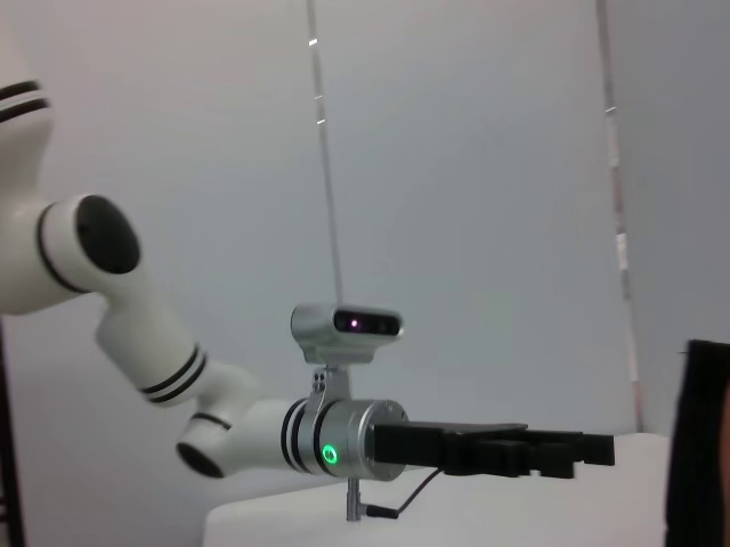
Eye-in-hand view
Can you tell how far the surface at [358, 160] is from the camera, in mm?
It's about 903 millimeters away.
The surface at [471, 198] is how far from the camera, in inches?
About 36.9 inches.
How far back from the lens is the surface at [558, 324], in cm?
Looks like 97.2 centimeters.
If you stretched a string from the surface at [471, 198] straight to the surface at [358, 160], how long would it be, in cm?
Roughly 16.3 centimeters.
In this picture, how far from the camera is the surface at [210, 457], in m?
0.595 meters from the camera.
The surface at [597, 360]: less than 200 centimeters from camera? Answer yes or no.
yes
